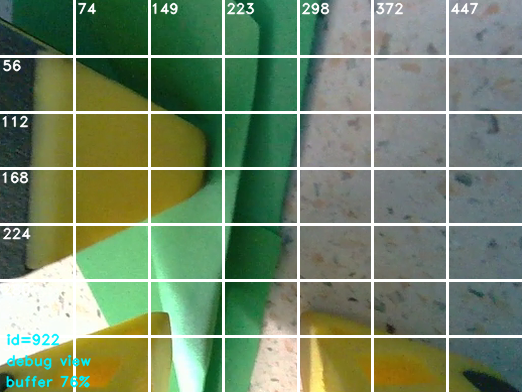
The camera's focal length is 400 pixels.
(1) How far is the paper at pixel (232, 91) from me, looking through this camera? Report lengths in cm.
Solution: About 8.6 cm
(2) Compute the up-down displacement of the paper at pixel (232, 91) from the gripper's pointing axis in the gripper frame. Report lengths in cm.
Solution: Up by 5.3 cm
